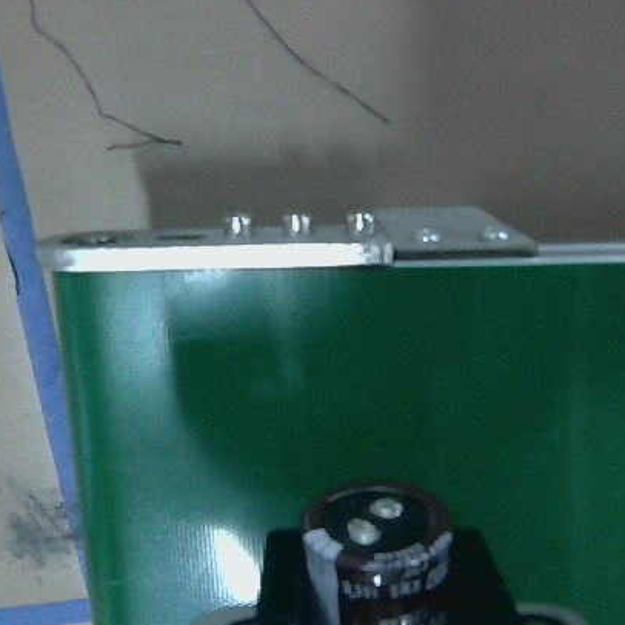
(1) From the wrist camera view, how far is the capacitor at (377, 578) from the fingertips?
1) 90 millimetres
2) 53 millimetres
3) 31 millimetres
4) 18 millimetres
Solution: 3
